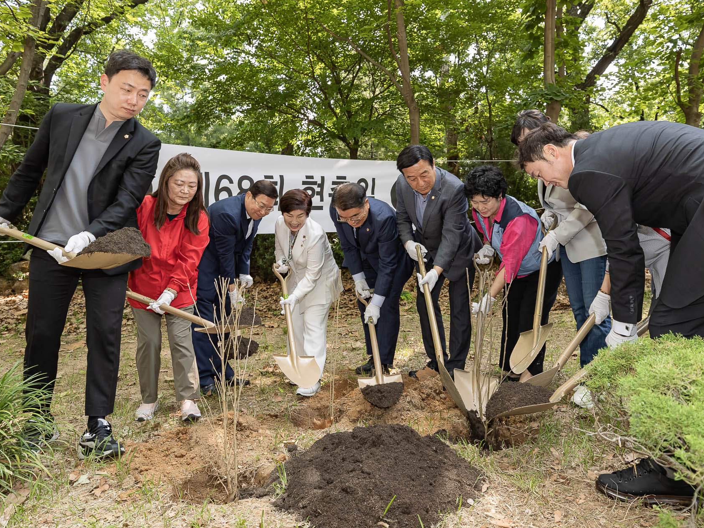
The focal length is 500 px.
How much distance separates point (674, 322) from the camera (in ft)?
6.96

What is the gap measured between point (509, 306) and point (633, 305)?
1.47 m

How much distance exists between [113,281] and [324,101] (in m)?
5.46

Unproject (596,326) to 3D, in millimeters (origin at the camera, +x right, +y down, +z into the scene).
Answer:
(1636, 412, 3307)

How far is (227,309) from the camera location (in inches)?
170

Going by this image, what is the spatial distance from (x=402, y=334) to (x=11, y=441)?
150 inches

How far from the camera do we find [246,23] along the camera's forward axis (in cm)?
676

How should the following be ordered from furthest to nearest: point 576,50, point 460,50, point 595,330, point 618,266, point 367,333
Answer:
point 460,50 > point 576,50 > point 367,333 > point 595,330 > point 618,266

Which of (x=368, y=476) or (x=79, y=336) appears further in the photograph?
(x=79, y=336)

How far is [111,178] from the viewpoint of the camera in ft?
8.76

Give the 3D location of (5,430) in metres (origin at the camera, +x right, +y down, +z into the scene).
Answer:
(-1.65, 0.79, 2.49)

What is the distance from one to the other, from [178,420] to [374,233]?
1.85 metres

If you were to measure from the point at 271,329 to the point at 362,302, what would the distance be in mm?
2237

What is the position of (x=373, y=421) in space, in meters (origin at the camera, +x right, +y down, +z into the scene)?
(0.14, 0.98, 3.18)

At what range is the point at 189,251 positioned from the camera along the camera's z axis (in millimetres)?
3207

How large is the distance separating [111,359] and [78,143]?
3.79 ft

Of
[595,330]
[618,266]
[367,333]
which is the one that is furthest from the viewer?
[367,333]

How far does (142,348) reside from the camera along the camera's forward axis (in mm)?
3167

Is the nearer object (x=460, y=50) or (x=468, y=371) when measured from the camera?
(x=468, y=371)

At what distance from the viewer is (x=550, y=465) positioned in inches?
103

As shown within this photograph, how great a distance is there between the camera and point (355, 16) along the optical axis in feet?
22.0

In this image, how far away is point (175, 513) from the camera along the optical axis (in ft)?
7.43

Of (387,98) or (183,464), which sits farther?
(387,98)
